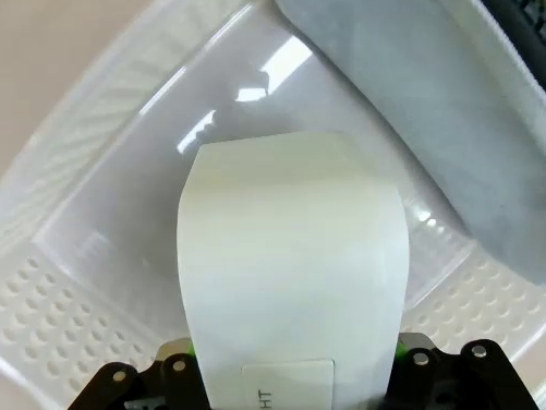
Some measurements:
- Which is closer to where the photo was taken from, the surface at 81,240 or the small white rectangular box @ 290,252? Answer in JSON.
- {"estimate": "small white rectangular box @ 290,252"}
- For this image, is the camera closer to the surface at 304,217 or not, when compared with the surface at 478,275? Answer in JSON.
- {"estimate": true}
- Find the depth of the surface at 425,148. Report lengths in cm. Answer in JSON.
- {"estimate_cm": 17.1}
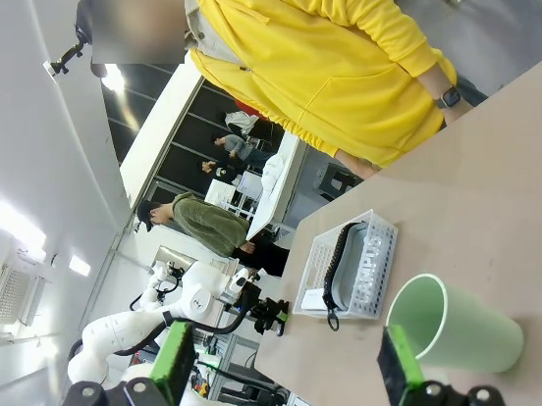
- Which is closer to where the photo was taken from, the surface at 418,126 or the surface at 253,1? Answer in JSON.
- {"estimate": "surface at 253,1"}
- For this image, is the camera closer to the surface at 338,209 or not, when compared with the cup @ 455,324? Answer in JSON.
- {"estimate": false}
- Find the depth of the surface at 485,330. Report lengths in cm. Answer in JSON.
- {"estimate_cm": 28.1}
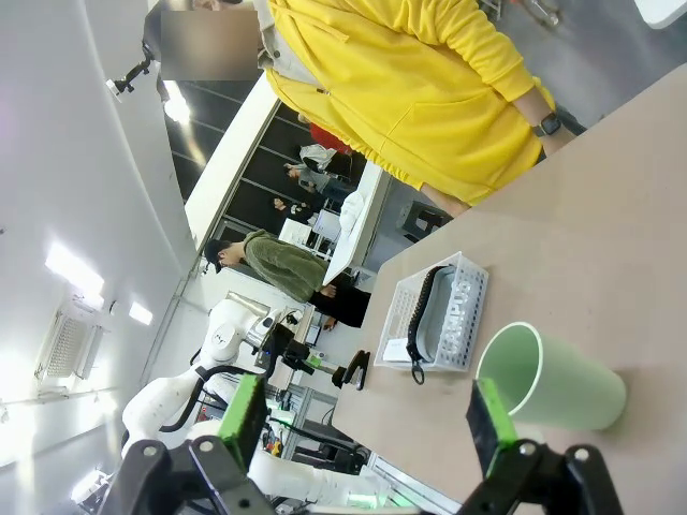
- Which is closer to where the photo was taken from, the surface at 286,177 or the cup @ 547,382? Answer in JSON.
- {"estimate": "cup @ 547,382"}
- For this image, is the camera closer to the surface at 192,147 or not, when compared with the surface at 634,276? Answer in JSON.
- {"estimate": false}
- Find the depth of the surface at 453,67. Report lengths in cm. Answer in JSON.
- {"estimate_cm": 67.7}
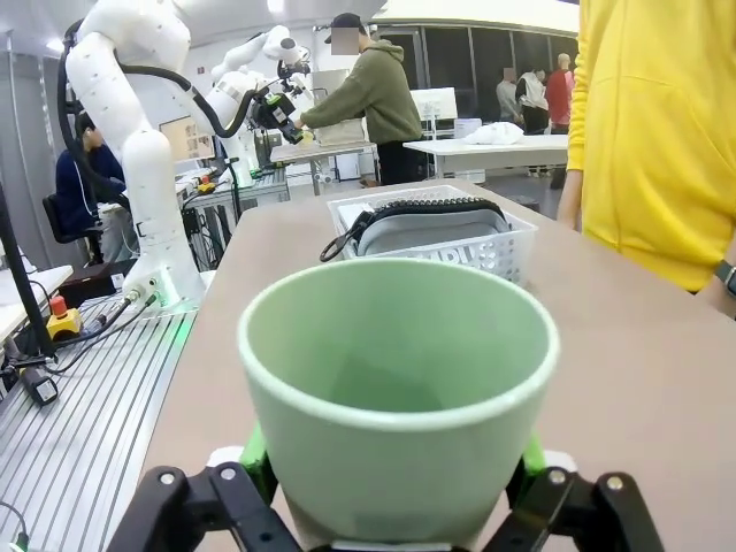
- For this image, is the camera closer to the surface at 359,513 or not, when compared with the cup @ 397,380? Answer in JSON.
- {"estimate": true}
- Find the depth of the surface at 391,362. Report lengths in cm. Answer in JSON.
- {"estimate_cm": 14.2}
